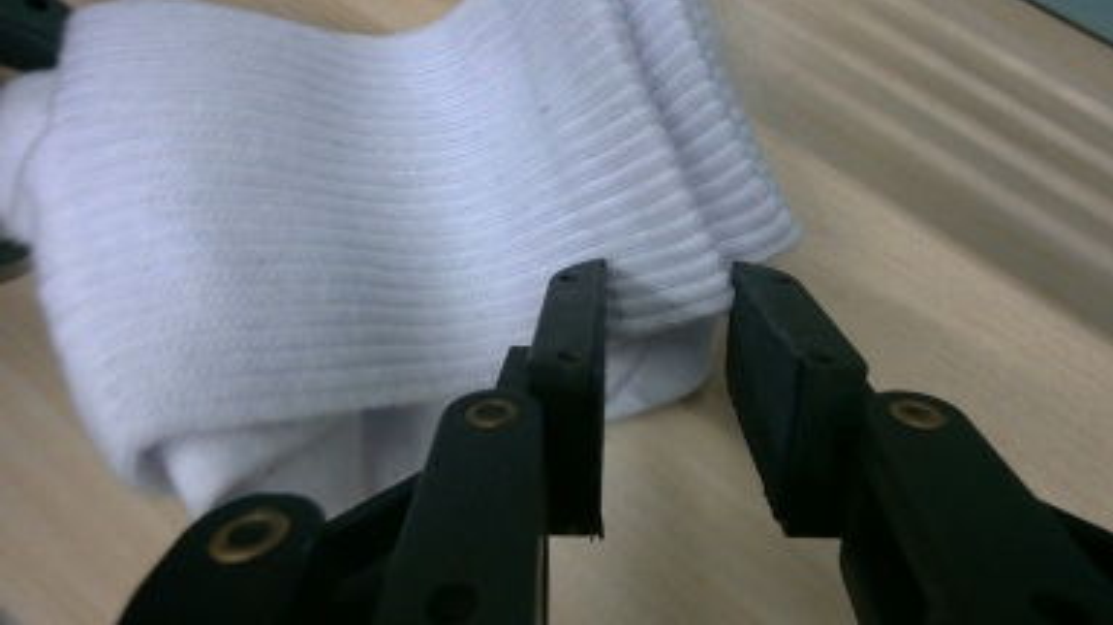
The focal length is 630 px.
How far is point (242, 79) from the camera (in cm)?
9.4
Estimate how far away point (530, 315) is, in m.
0.10
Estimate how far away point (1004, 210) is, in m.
0.12
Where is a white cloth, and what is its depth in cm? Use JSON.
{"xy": [300, 196], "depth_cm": 9.2}
